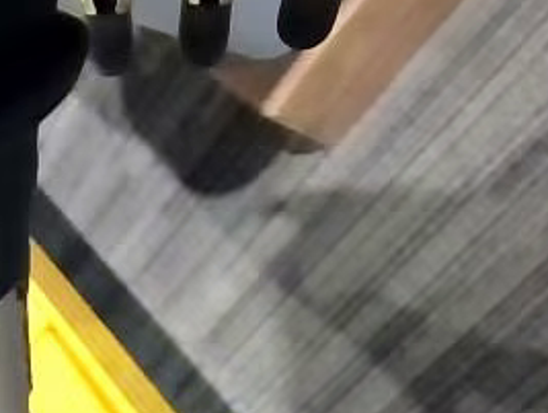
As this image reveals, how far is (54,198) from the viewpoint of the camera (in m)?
0.711

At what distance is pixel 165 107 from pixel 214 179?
0.099 meters

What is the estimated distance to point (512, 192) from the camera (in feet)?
1.920

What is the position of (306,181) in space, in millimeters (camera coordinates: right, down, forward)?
(29, -24, 629)

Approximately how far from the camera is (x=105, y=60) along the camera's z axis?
16.1cm

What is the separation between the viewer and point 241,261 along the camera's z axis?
0.647 metres

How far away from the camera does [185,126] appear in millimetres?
669

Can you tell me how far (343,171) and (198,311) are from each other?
8.05 inches

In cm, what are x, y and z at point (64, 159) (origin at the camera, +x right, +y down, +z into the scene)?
(-24.4, -5.7, 70.8)

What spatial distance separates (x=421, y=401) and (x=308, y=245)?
0.165m

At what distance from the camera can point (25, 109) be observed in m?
0.056

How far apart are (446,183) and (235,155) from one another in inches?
7.58

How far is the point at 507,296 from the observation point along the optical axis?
586 mm

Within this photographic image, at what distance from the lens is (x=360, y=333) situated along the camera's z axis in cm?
61.6

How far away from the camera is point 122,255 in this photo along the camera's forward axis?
0.685 m

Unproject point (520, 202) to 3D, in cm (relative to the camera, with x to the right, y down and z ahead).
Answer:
(19.4, -0.4, 58.4)

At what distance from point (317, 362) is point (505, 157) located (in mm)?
243

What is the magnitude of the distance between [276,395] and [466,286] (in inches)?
7.90
